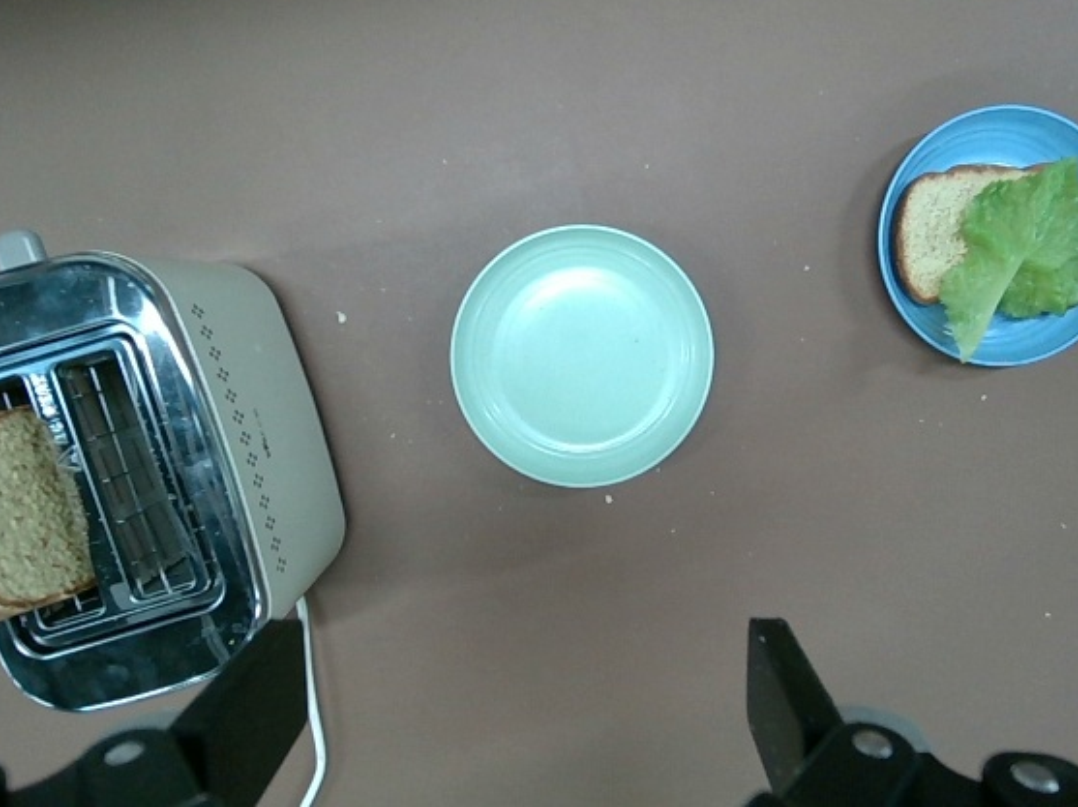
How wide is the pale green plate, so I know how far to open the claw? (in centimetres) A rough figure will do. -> 20
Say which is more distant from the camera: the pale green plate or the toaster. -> pale green plate
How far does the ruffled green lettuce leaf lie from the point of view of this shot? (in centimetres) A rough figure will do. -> 54
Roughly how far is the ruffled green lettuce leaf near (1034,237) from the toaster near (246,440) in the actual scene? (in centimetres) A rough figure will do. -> 56
